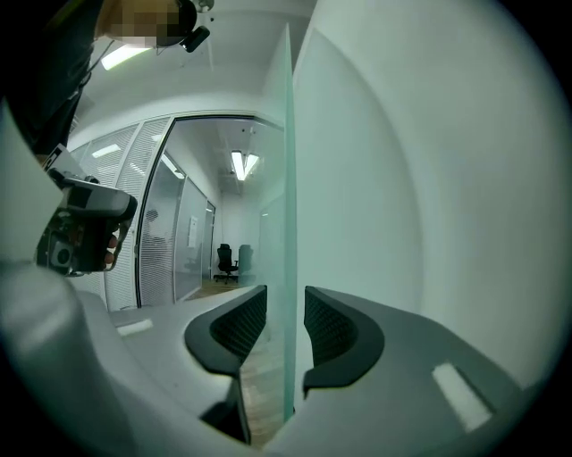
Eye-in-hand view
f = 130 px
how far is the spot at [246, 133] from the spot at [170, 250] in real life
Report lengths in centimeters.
237.2 cm
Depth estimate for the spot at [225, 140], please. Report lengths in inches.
92.5 in
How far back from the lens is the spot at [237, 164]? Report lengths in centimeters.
229.7 cm
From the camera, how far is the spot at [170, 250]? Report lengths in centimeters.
142.9 cm
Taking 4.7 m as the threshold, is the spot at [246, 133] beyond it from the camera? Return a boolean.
False
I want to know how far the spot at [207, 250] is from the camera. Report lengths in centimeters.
289.1 cm
